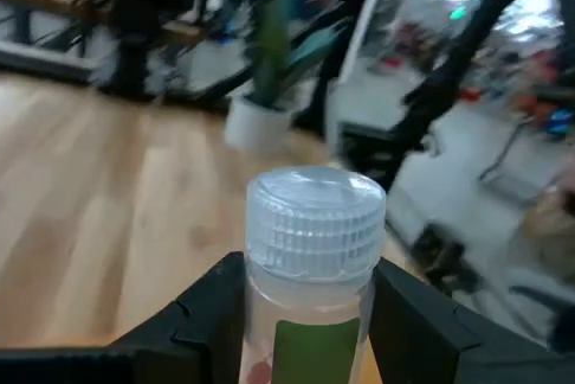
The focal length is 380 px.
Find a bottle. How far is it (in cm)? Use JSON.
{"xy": [315, 209], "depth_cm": 8.1}
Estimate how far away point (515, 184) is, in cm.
344.4
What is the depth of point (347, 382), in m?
0.10
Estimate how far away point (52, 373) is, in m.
0.03
